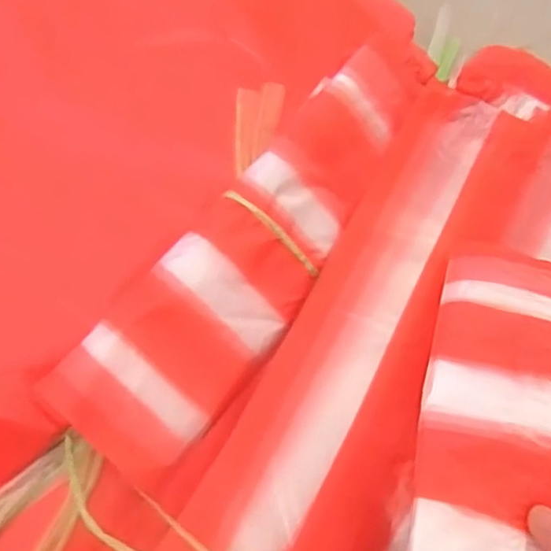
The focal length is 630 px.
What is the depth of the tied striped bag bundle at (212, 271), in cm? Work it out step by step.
Opposite edges: (415, 79), (90, 444)
True size: about 29.2 cm
Apparent size = sqrt((415 - 90)^2 + (444 - 79)^2) = 489 px
Depth = focal length * true size / apparent size = 630 * 29.2 / 489 = 37.6 cm
